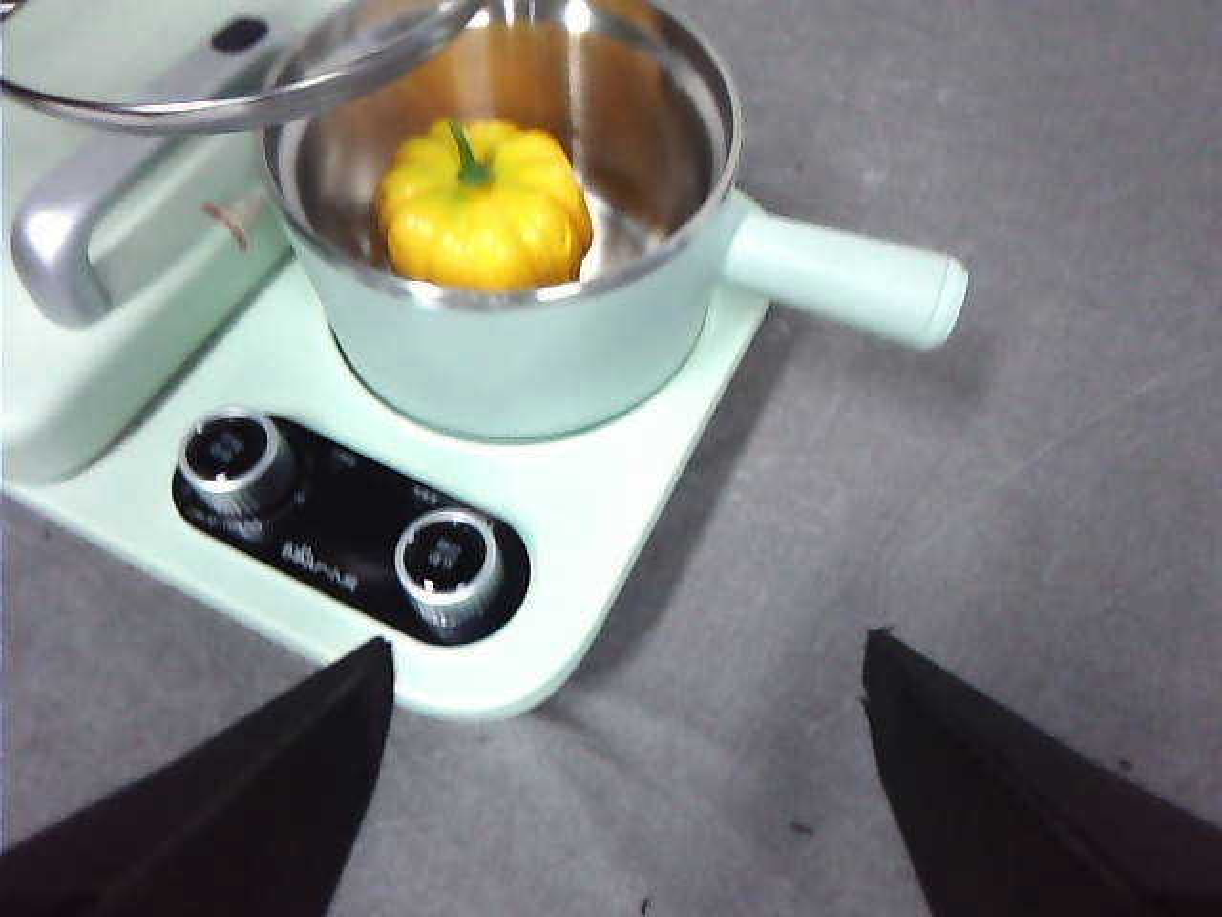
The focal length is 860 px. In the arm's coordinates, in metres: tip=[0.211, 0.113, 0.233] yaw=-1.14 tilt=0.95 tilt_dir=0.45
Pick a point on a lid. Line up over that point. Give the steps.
Lid: at (363, 52)
Spot straight below the gripper: (643, 875)
Error right in the image ≈ -0.096 m
Error up in the image ≈ 0.246 m
Image right, in the arm's axes = (cos(yaw), sin(yaw)) = (cos(-1.14), sin(-1.14)) = (0.418, -0.909)
Image up, in the arm's axes = (-sin(yaw), cos(yaw)) = (0.909, 0.418)
Move = error right * image right + error up * image up = -0.096 * (0.418, -0.909) + 0.246 * (0.909, 0.418) = (0.183, 0.190) m
New position = tip + move = (0.211, 0.113) + (0.183, 0.190) = (0.394, 0.303) m
Length of the move = sqrt(0.183^2 + 0.190^2) = 0.264 m
Already lined up (within 0.02 m)? 0.264 >= 0.02, so no
